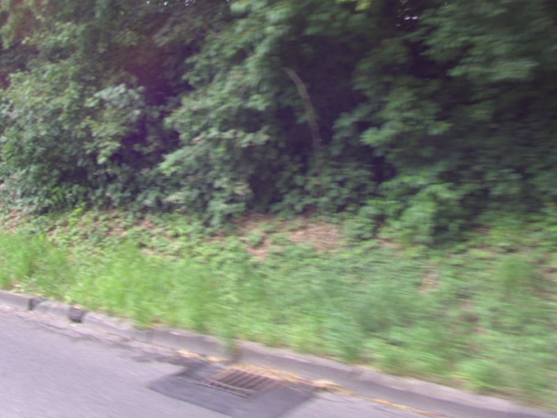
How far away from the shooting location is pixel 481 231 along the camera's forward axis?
6.00 metres

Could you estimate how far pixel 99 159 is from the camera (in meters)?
7.72

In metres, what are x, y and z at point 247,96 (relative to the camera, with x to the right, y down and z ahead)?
(-0.37, -1.27, 6.94)

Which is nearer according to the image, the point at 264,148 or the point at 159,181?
the point at 264,148

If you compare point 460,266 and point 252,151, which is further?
point 252,151

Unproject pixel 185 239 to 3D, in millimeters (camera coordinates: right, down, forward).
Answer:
(-1174, 378, 7451)

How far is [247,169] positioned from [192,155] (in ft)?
5.35

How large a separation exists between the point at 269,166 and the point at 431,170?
2039mm

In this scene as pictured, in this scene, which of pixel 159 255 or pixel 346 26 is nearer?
pixel 346 26

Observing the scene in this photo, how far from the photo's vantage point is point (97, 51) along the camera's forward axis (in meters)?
9.07

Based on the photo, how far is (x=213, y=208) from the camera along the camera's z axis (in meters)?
7.73

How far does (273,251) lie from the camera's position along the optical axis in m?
6.72

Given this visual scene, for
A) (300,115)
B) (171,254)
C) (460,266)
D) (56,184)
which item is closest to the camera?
(460,266)

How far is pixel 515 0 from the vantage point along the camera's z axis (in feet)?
17.1

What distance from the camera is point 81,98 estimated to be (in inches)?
320

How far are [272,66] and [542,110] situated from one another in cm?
322

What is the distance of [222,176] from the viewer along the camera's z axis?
787 cm

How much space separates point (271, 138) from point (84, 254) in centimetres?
282

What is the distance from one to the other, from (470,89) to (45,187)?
6331mm

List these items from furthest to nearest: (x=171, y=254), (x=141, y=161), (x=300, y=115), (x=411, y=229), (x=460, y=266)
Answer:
1. (x=141, y=161)
2. (x=300, y=115)
3. (x=171, y=254)
4. (x=411, y=229)
5. (x=460, y=266)

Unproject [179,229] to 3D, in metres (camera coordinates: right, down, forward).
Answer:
(-1.30, 0.26, 7.74)

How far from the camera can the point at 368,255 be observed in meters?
6.05

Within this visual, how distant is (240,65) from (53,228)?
4163 millimetres
